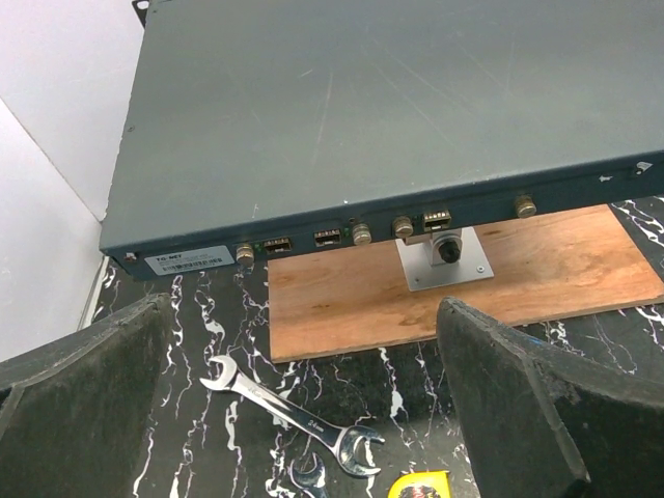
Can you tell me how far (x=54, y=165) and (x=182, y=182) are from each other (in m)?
0.498

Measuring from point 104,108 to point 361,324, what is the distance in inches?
17.30

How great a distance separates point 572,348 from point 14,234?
2.188 feet

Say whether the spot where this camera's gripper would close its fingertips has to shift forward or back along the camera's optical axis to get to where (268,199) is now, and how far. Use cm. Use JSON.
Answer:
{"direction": "forward", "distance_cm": 9.9}

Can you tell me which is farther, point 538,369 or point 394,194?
point 394,194

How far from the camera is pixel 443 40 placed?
307 mm

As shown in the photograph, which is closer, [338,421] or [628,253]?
[338,421]

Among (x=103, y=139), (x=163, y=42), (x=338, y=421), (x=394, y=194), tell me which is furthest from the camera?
(x=103, y=139)

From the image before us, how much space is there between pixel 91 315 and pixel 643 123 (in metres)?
0.627

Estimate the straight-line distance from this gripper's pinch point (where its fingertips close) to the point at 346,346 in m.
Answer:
0.369

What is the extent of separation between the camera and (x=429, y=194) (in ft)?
0.785

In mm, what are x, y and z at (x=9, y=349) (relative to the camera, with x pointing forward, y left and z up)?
(511, 385, -120)

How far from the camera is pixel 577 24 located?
0.979 ft

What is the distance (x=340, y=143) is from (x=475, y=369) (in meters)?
0.176

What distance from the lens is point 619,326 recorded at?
48.9 cm

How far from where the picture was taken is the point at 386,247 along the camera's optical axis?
58.2cm

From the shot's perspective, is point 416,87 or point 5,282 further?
point 5,282

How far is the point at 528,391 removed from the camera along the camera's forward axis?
9.1cm

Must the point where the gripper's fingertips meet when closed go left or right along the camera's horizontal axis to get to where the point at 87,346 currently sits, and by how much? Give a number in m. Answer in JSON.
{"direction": "left", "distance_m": 0.043}

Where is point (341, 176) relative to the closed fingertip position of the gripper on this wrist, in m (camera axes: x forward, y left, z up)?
(0.101, -0.015, 0.059)

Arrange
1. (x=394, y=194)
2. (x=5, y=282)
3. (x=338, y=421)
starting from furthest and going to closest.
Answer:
(x=5, y=282)
(x=338, y=421)
(x=394, y=194)

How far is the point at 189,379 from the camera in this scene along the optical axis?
0.516 meters

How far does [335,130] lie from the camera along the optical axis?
0.890 ft

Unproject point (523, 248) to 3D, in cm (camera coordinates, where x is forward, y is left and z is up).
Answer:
(55.5, -23.1, 0.1)

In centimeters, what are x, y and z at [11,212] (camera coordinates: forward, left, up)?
(54.2, 40.5, 4.7)

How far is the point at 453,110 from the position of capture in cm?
26.8

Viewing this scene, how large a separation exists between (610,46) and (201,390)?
0.484 m
